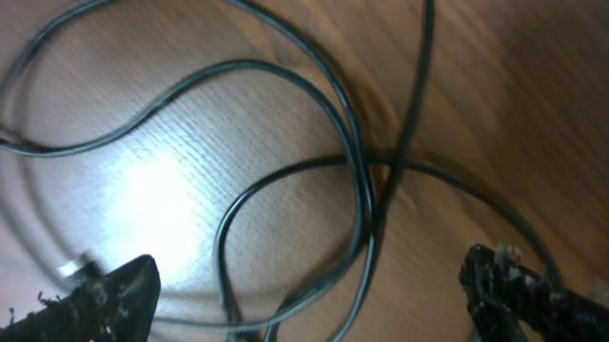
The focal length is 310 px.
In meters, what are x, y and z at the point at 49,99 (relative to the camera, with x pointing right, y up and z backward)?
(-0.137, 0.038, -0.166)

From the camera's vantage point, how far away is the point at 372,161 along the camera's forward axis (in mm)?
162

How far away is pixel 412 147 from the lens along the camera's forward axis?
0.523ft

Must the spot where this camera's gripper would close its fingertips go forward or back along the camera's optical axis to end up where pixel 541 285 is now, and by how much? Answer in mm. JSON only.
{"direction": "back", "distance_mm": 27}

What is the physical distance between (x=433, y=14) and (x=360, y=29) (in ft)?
0.117

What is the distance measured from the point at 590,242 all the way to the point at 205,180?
20.9cm

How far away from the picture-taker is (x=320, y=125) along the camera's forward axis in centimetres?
16.0

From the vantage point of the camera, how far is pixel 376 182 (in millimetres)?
164

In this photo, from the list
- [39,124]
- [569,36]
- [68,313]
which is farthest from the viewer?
[39,124]

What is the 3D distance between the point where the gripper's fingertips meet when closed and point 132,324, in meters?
0.048

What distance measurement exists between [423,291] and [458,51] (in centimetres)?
12.9

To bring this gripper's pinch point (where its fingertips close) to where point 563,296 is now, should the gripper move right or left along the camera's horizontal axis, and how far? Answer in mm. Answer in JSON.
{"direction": "right", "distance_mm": 55}

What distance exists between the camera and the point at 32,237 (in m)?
0.181

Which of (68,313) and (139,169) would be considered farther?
(139,169)

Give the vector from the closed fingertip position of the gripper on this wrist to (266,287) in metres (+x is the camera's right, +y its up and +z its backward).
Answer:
(-0.020, -0.033, -0.083)

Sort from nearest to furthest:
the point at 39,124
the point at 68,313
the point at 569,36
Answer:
1. the point at 68,313
2. the point at 569,36
3. the point at 39,124

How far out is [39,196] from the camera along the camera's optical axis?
6.92 inches

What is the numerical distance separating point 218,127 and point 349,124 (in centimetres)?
6.9

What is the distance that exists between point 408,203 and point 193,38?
141 millimetres

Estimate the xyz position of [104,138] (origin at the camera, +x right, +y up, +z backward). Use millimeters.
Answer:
(-108, 17, -167)

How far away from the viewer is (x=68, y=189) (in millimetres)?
174

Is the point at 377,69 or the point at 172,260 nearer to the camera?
the point at 377,69

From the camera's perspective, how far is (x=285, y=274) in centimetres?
17.6

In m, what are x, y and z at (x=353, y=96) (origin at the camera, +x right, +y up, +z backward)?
(0.026, 0.037, -0.157)

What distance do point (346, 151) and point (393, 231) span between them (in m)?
0.051

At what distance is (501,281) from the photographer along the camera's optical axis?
0.076 metres

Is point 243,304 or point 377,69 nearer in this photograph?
point 377,69
